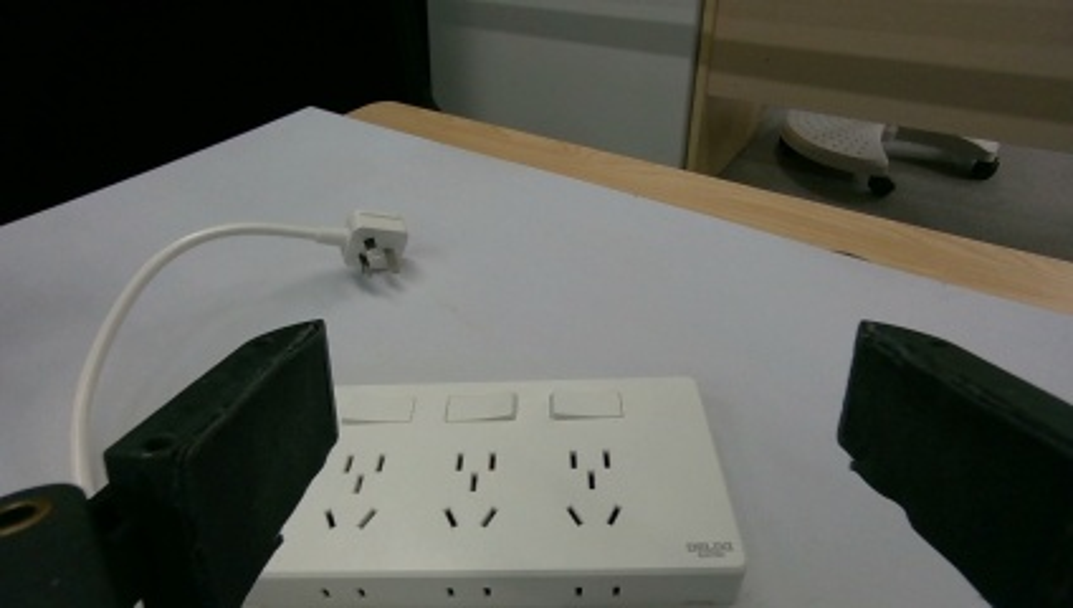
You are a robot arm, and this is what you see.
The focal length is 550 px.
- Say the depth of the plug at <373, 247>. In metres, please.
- Roughly 0.33 metres
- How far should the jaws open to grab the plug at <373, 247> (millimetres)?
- Roughly 33 millimetres
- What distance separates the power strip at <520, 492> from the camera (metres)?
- Roughly 0.20 metres
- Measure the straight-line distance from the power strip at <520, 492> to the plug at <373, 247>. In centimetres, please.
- Roughly 19 centimetres
